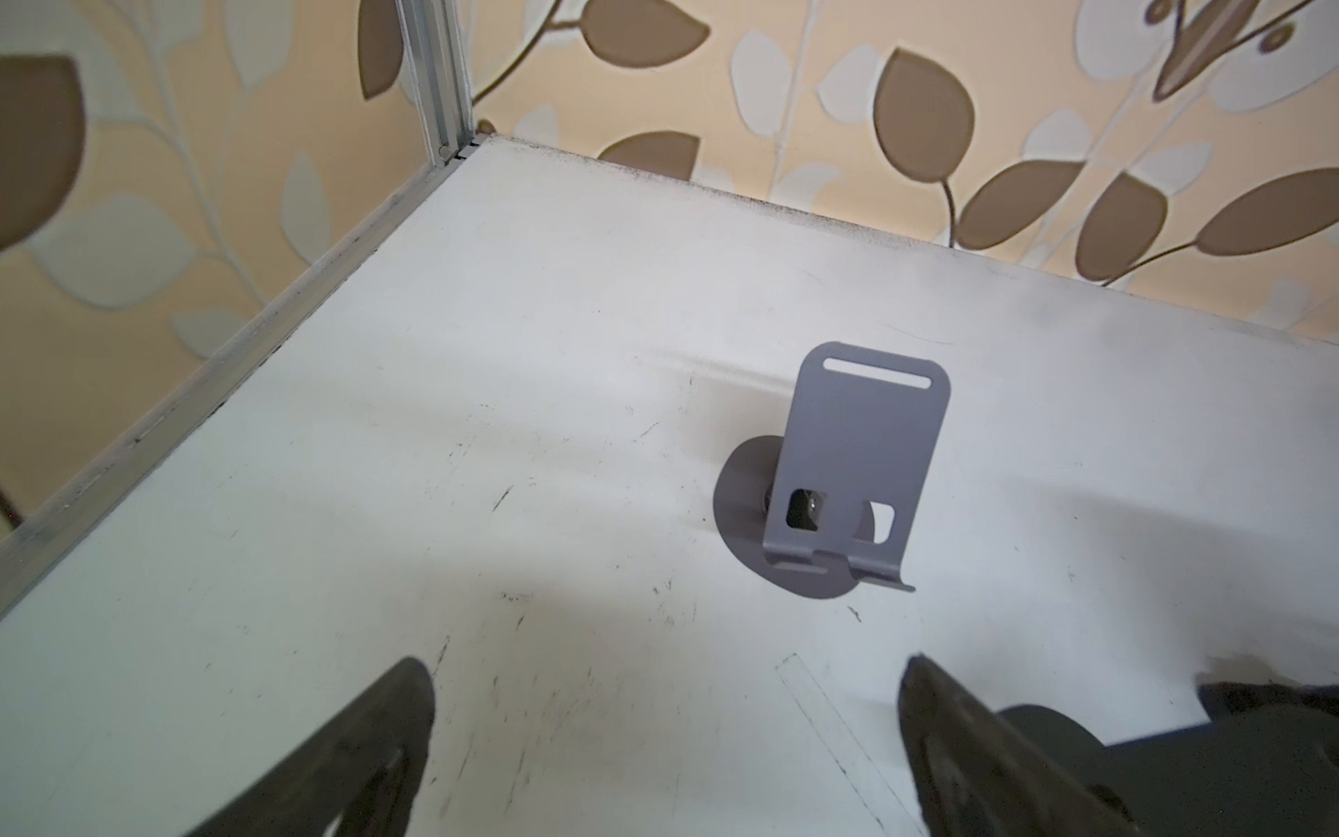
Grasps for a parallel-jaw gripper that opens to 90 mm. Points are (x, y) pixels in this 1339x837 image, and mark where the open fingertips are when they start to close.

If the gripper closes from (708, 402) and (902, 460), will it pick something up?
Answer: No

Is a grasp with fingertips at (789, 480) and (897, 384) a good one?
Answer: No

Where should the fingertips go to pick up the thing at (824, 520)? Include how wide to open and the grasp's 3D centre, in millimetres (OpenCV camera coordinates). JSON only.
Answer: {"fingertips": [[753, 405], [953, 485]], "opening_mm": 81, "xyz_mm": [72, 10, 184]}

